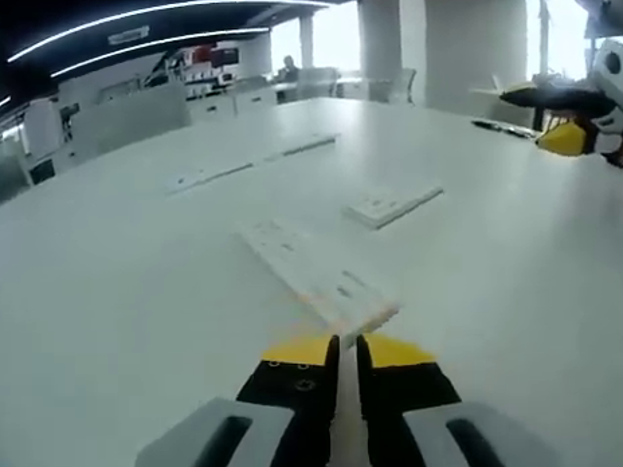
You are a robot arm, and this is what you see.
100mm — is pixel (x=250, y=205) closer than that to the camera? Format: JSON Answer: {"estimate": false}
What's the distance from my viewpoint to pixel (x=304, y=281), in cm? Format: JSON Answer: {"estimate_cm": 18.0}
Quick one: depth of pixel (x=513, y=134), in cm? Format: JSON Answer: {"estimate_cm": 46.4}
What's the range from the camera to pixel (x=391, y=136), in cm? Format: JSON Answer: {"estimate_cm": 47.2}
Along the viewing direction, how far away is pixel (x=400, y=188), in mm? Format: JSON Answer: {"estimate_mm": 282}
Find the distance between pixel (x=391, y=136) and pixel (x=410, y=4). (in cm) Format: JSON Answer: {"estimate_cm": 397.3}
